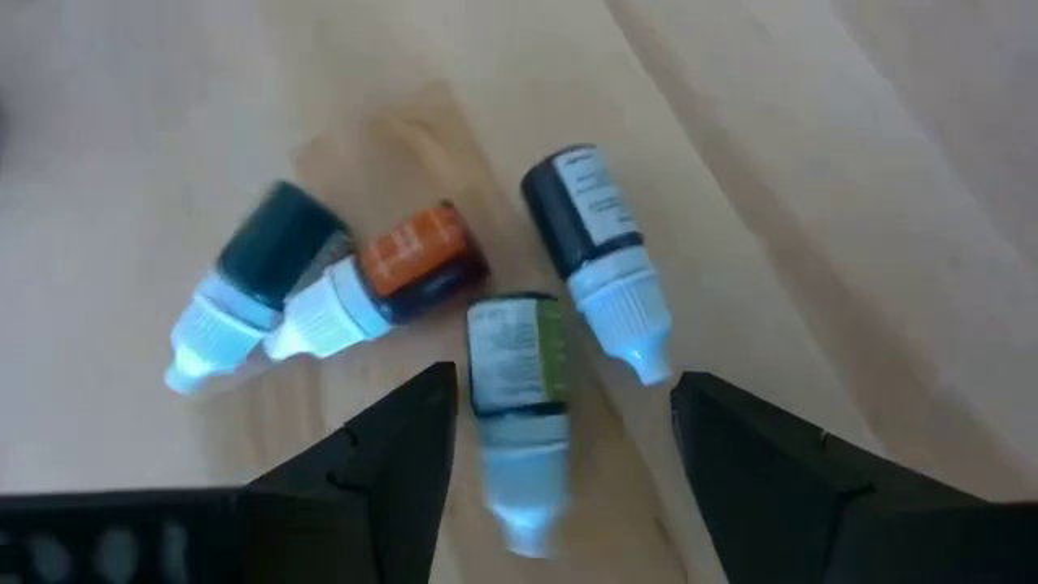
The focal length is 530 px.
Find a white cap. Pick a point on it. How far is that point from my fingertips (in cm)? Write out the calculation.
Where the fingertips would meet: pixel (572, 388), depth ≈ 11.0 cm
White cap: pixel (333, 317), depth ≈ 11.1 cm
Forward = object depth − fingertip depth = 11.1 − 11.0 = 0.1 cm
Right of the fingertips ≈ -5.0 cm
Down from the fingertips ≈ -1.5 cm
Straight-line distance = √(forward² + right² + down²) = √(0.1² + (-5.0)² + (-1.5)²) = 5.2 cm
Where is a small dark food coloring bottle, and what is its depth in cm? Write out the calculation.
Location: (516, 338)
Edges: (479, 428), (568, 422)
Apparent size = √((568 − 479)² + (428 − 422)²) = 89 px
True size ≈ 1.8 cm
Distance = focal length × true size / apparent size = 530 × 1.8 / 89 = 10.7 cm
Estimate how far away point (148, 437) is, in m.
0.129
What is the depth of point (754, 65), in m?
0.135
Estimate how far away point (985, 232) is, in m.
0.120
